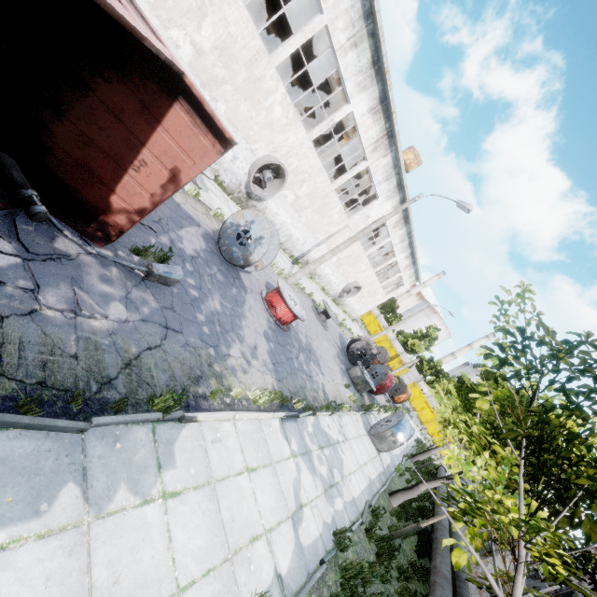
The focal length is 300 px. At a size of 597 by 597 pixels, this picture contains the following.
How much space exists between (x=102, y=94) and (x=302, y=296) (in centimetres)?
1601

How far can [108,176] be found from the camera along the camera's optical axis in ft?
16.3

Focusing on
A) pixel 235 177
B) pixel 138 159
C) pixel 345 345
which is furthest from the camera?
pixel 345 345

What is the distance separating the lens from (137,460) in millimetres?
3914

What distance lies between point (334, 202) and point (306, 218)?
2.21 m

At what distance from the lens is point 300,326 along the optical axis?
1504 centimetres

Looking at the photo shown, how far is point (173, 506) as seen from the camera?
399 centimetres

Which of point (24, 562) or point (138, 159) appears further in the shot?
point (138, 159)

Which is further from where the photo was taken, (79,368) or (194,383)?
(194,383)

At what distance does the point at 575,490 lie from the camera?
300cm

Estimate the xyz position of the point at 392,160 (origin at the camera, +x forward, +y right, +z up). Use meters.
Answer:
(19.62, 6.16, 9.05)

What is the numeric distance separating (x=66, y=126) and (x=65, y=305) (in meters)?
2.63

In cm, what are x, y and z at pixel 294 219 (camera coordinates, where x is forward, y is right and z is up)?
(2047, -29, 541)

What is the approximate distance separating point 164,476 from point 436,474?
2703cm

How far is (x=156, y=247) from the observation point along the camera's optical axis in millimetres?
7203

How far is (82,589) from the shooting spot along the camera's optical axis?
2.78 m

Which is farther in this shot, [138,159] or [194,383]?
[194,383]

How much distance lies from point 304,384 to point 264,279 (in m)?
5.38

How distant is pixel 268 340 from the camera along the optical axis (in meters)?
10.1

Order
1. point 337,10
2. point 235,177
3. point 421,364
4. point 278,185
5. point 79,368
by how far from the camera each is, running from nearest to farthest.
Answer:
1. point 79,368
2. point 337,10
3. point 235,177
4. point 278,185
5. point 421,364

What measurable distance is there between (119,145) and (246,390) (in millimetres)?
5148

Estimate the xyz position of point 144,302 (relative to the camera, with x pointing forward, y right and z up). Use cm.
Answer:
(573, -296, -8)

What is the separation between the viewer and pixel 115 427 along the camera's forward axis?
3.89m
